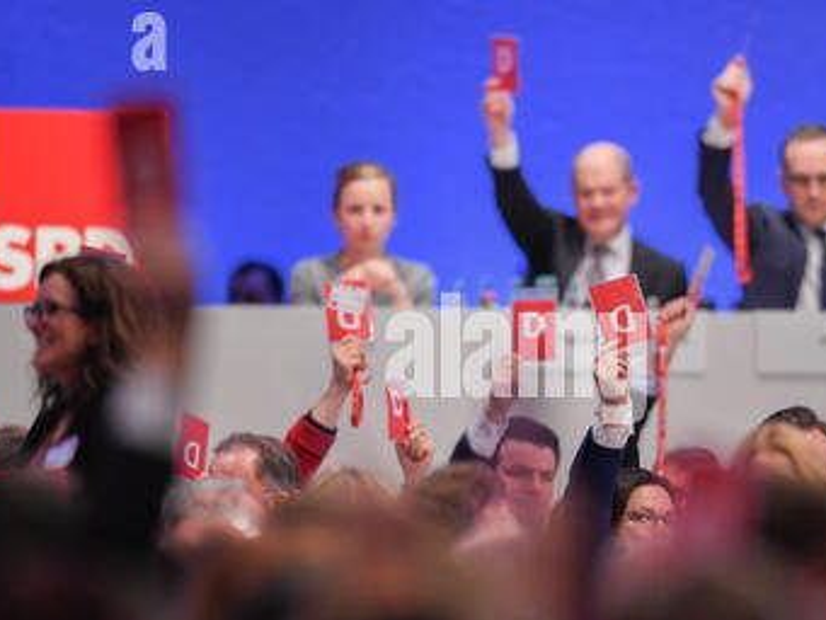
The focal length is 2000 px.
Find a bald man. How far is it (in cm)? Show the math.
Position in the image: (592, 224)
Endpoints: (483, 98), (662, 301)
Size in the image = √((662 - 483)² + (301 - 98)²) = 271 px
Physical size ≈ 62.3 cm
Depth = focal length · physical size / size in the image = 2000 · 62.3 / 271 = 459.8 cm
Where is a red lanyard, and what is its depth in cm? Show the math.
Position in the image: (740, 194)
Endpoints: (737, 95), (742, 284)
Size in the image = √((742 - 737)² + (284 - 95)²) = 189 px
Physical size ≈ 43.0 cm
Depth = focal length · physical size / size in the image = 2000 · 43.0 / 189 = 455.0 cm
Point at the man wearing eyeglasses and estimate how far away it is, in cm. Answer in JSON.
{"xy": [800, 231], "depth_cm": 448.5}
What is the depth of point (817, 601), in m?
2.50
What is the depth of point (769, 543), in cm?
247.8
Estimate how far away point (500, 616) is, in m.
2.40
